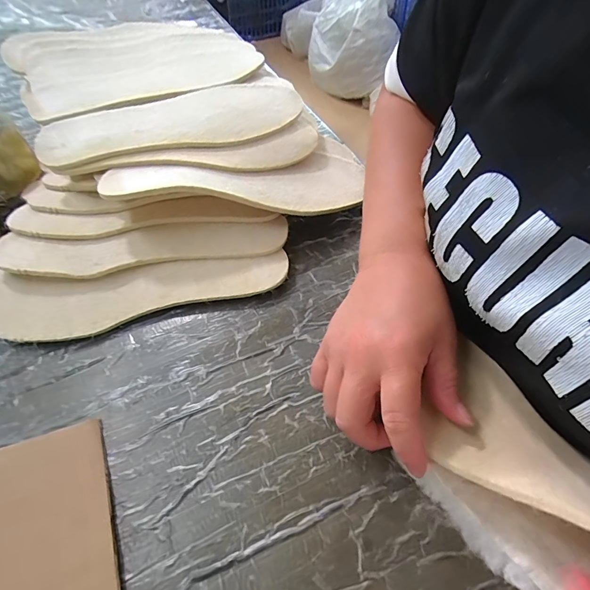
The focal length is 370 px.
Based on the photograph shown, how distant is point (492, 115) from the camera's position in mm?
206

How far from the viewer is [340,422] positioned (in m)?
0.23

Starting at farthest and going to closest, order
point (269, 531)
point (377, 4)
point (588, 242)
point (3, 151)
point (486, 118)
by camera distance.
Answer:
1. point (377, 4)
2. point (3, 151)
3. point (269, 531)
4. point (486, 118)
5. point (588, 242)

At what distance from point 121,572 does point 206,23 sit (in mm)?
873

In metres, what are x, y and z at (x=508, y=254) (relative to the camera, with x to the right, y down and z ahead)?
(0.114, -0.022, 0.199)

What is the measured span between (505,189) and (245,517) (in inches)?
9.97

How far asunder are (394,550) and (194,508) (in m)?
0.13

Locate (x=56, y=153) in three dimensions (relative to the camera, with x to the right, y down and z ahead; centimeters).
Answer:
(-23.0, -13.7, 36.1)

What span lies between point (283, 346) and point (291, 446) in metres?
0.08

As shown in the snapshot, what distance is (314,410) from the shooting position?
286mm

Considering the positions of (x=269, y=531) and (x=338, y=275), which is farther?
(x=338, y=275)

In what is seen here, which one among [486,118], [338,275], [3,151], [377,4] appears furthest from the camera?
[377,4]

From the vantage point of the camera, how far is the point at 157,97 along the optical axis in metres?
0.40

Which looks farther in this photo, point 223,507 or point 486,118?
point 223,507

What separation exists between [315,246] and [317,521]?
0.799 ft

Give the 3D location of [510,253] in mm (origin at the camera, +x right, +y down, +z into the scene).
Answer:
(114, -22, 198)

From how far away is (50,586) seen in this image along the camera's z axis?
217 mm

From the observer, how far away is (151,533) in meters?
0.24

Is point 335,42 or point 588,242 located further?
point 335,42

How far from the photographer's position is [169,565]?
23.1 cm

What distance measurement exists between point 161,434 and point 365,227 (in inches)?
8.88

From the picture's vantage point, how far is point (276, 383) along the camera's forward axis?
0.30 meters

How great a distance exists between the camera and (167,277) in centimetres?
34.9
